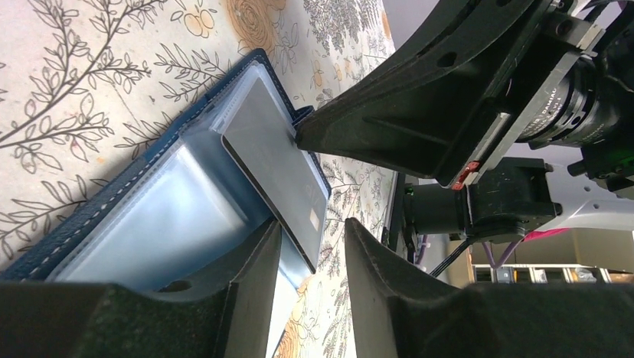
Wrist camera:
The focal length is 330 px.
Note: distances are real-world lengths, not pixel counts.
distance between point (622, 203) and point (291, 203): 35 centimetres.
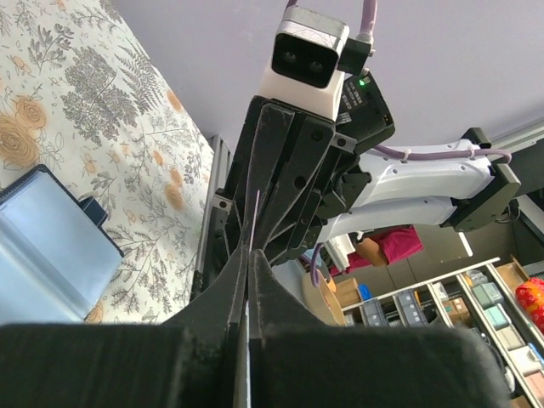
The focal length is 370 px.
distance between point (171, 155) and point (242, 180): 29 centimetres.
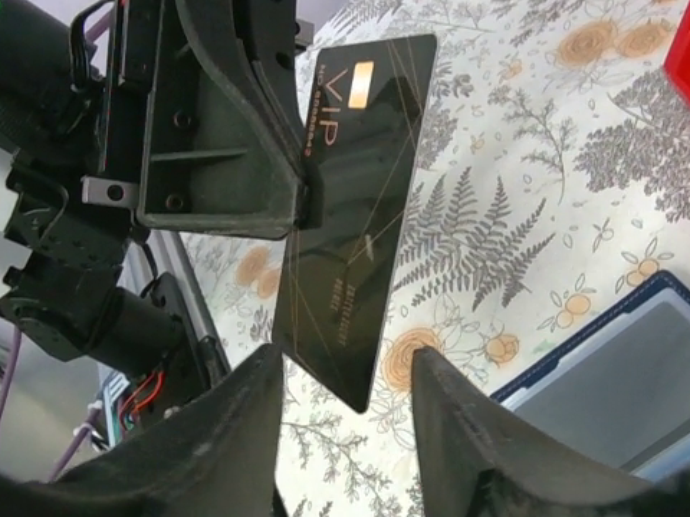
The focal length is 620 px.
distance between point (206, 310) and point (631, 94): 37 centimetres.
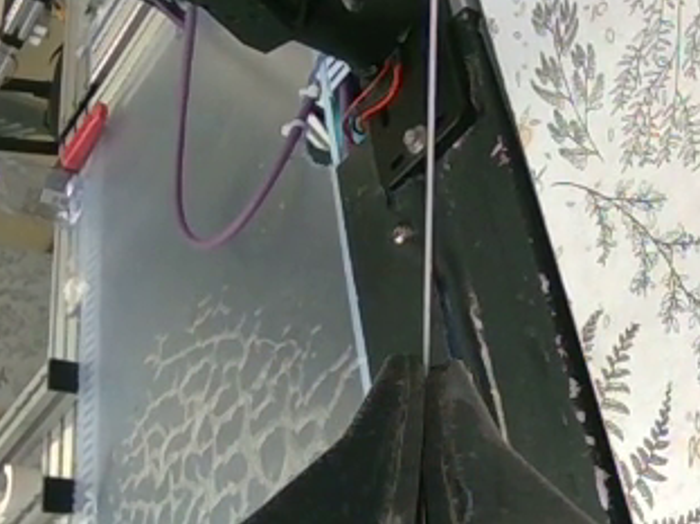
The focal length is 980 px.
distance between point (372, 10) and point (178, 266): 29 centimetres.
